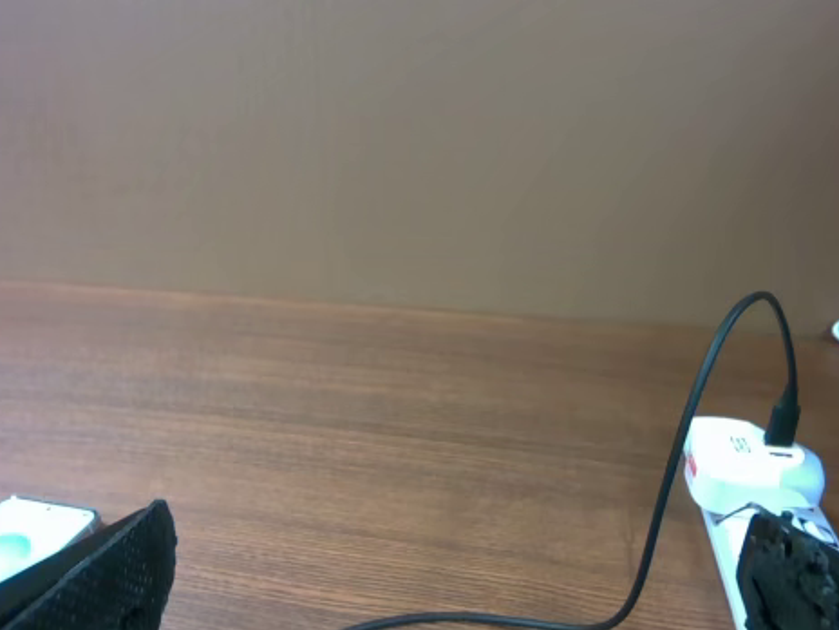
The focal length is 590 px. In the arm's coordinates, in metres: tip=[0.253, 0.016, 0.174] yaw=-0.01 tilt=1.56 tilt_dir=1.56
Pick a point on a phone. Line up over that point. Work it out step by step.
Phone: at (28, 527)
Spot straight below the gripper: below the picture
Offset right in the picture ~ -0.254 m
Offset up in the picture ~ 0.189 m
Picture right, in the arm's axes = (cos(yaw), sin(yaw)) = (cos(-0.01), sin(-0.01)) = (1.000, -0.010)
Picture up, in the arm's axes = (-sin(yaw), cos(yaw)) = (0.010, 1.000)
Move = offset right * picture right + offset up * picture up = -0.254 * (1.000, -0.010) + 0.189 * (0.010, 1.000) = (-0.252, 0.192) m
Goal = tip + move = (0.253, 0.016) + (-0.252, 0.192) = (0.001, 0.208) m
Length of the move = sqrt((-0.252)**2 + 0.192**2) = 0.317 m
Lined up already (within 0.02 m)? 0.317 >= 0.02, so no
